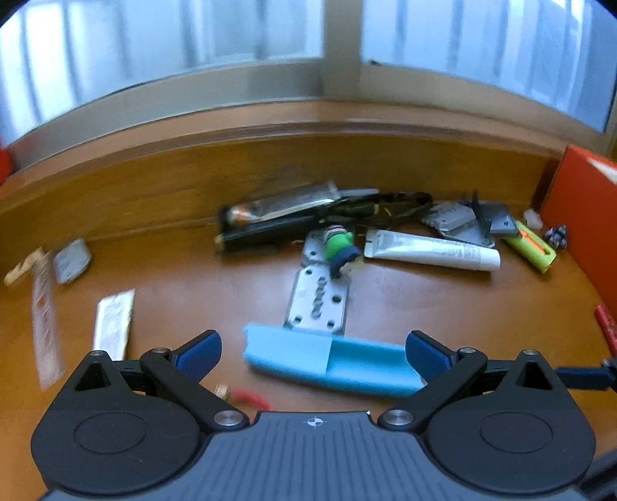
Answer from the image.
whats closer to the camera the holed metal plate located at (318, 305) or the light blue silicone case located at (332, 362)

the light blue silicone case

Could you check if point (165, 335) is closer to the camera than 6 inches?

no

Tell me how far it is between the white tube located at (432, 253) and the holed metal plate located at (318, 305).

4.6 inches

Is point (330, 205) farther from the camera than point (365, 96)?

no

